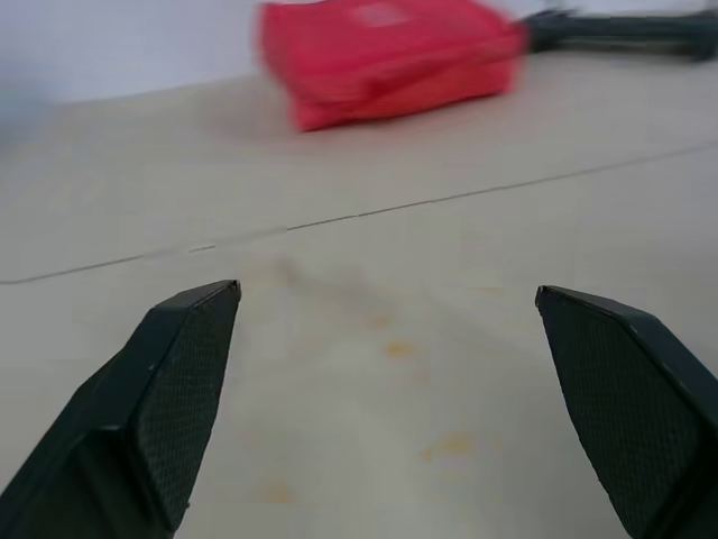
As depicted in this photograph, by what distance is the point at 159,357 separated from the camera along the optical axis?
0.208 ft

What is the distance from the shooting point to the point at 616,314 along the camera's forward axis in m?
0.07

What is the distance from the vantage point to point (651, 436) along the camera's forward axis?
0.210 feet

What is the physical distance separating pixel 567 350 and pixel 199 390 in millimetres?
71

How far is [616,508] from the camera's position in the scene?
7.1cm

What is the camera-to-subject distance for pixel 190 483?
0.234ft

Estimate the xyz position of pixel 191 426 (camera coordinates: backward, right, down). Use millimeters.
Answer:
(-72, -27, 26)

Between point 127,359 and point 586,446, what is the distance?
0.261 ft

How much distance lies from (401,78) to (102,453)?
0.39 metres

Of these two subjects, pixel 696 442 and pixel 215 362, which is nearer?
pixel 696 442

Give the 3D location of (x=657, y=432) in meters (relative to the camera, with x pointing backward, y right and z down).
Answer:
(-0.063, 0.044, 0.024)

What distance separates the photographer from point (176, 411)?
67 millimetres

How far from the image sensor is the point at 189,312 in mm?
73

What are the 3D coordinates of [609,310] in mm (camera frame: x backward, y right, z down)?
(-75, 44, 7)

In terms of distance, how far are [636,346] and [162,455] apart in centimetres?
7.3

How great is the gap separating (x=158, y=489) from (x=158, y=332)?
0.074 ft

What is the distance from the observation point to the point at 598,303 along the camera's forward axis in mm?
81

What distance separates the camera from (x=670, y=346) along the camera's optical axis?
6.7 cm
